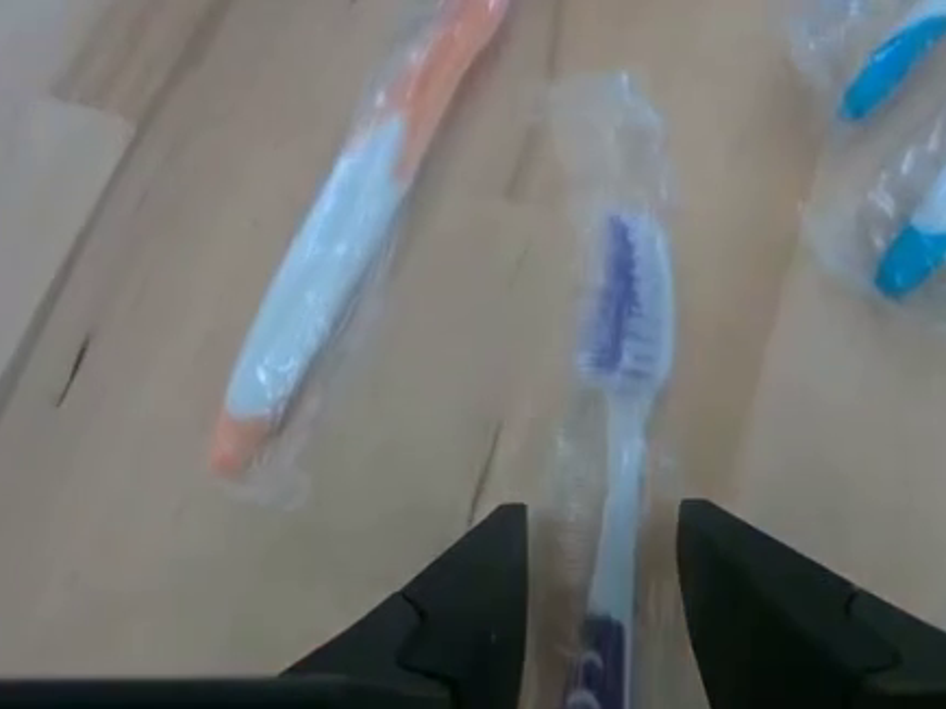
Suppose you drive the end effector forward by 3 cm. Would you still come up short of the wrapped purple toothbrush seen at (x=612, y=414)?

no

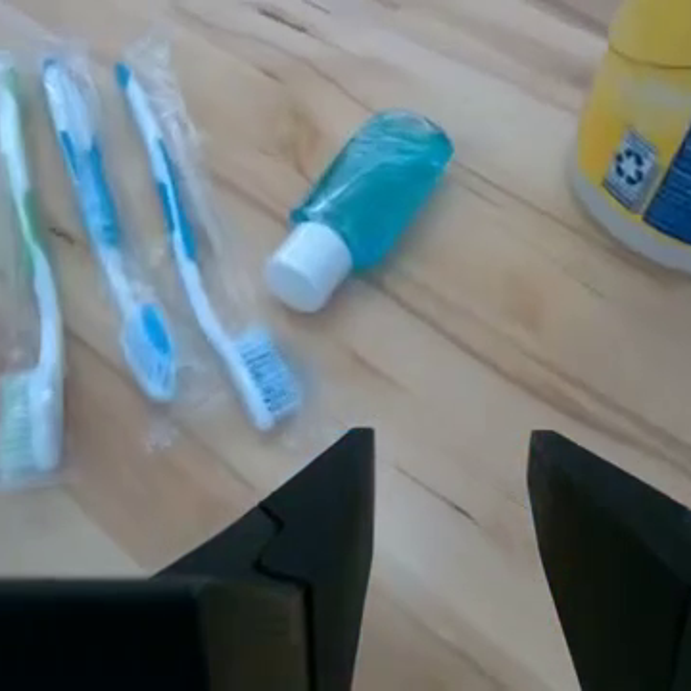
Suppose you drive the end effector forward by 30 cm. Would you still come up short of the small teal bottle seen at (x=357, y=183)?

no

